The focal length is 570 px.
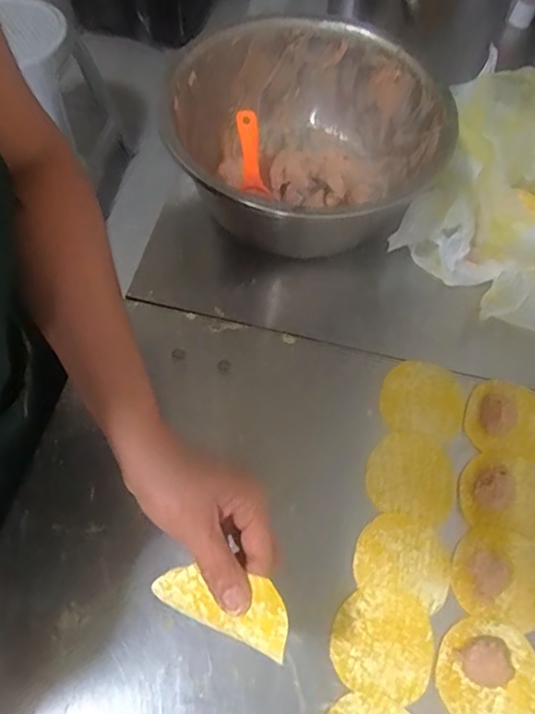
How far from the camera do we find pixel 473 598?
463 millimetres

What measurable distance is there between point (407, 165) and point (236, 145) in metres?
0.21

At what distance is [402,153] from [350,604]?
49.5 centimetres

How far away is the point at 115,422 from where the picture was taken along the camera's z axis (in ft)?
1.17

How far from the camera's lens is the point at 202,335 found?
57.9 cm

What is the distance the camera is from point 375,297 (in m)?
0.62

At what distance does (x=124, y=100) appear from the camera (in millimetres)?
1754

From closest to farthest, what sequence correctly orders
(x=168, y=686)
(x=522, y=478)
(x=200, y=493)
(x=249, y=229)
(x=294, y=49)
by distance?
(x=200, y=493) → (x=168, y=686) → (x=522, y=478) → (x=249, y=229) → (x=294, y=49)

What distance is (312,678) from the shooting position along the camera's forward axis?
437 millimetres

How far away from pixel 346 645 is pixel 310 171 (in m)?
0.47

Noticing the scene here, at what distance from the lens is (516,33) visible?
3.070ft

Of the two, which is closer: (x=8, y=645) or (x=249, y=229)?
(x=8, y=645)

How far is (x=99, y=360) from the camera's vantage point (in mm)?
366

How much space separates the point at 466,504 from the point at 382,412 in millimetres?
109

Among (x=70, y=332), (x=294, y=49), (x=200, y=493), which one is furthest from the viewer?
(x=294, y=49)

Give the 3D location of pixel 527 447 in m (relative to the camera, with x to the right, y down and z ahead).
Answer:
(0.241, 0.084, 0.528)

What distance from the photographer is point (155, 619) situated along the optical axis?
0.46 meters

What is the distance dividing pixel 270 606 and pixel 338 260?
39.4 cm

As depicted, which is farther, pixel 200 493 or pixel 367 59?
pixel 367 59

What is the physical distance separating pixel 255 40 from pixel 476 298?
1.254 feet

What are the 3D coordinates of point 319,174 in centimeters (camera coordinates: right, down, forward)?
(5.8, -20.1, 62.8)

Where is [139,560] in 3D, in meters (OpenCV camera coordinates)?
(-0.107, 0.170, 0.476)

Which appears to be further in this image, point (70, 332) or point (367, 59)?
point (367, 59)
